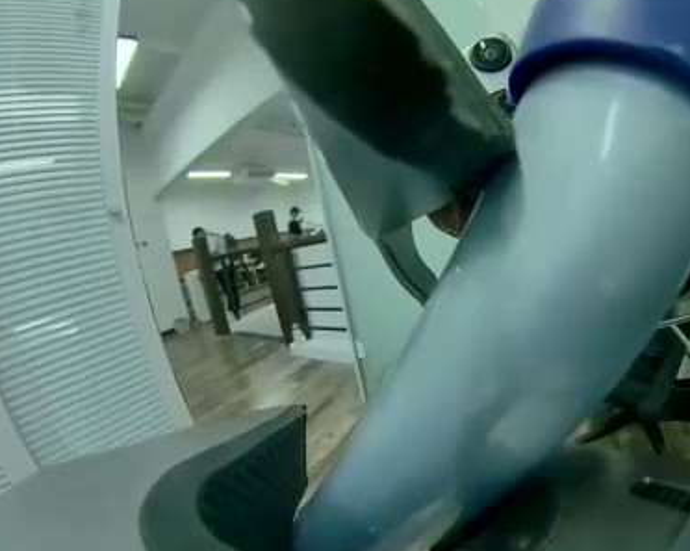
[INFO] range to the spot at pixel 268,394 (feet): 6.5
[INFO] farther target (the spot at pixel 127,266, the spot at pixel 223,145): spot at pixel 223,145
[INFO] the spot at pixel 219,39 depth from viewpoint (feet): 7.5
